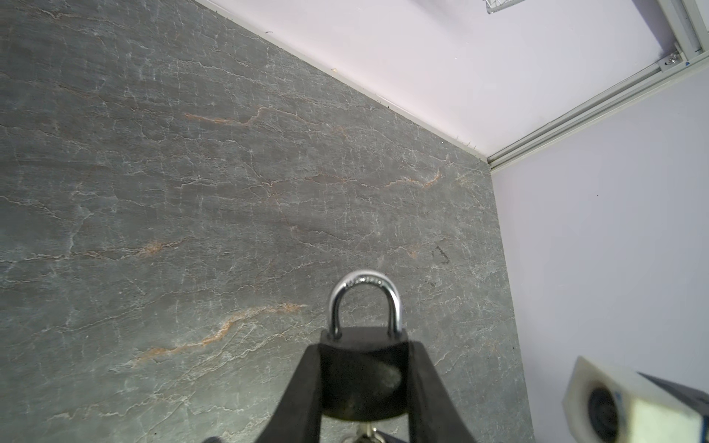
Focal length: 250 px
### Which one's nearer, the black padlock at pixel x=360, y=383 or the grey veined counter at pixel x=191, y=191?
black padlock

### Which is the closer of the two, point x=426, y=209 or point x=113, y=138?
point x=113, y=138

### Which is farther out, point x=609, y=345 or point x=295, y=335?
point x=609, y=345

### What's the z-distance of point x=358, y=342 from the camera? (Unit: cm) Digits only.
8.7

